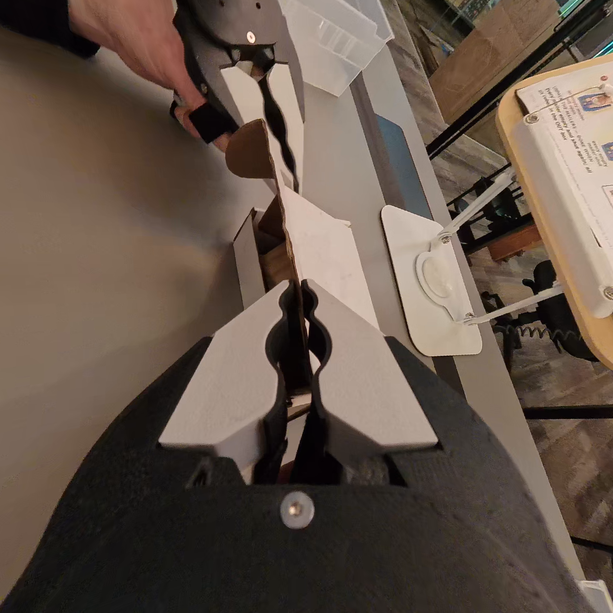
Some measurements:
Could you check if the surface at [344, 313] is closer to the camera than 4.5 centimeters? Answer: No
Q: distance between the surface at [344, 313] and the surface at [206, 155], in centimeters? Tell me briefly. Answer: approx 26.6 centimeters
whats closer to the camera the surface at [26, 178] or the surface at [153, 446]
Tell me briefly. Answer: Going with the surface at [153, 446].
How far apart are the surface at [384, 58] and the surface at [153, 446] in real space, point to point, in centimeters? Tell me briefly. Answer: Roughly 82.0 centimeters in a straight line.
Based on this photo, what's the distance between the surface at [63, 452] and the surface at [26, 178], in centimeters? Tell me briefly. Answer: About 18.6 centimeters, straight-line.
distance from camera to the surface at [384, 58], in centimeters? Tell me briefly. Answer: 62.8 centimeters, roughly.
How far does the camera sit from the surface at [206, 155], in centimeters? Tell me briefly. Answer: Roughly 29.0 centimeters.
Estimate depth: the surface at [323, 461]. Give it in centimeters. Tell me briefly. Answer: About 22.9 centimeters.
